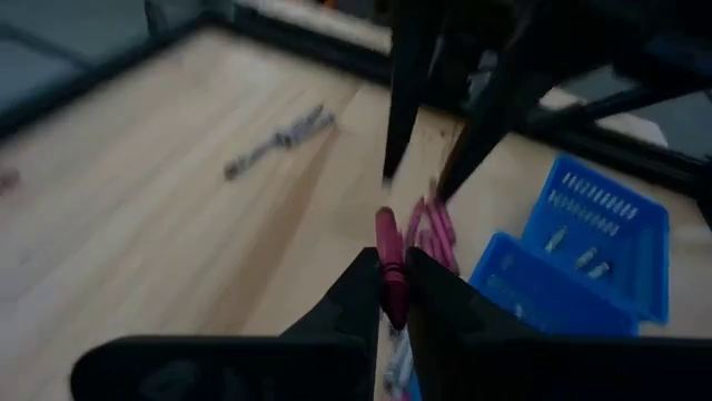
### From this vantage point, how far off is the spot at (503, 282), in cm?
approx. 30.4cm

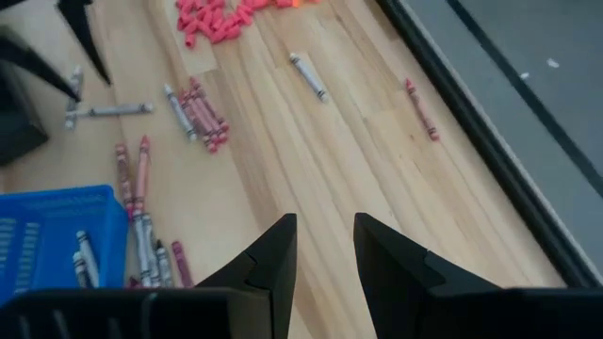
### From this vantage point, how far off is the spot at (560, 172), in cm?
approx. 128.7cm

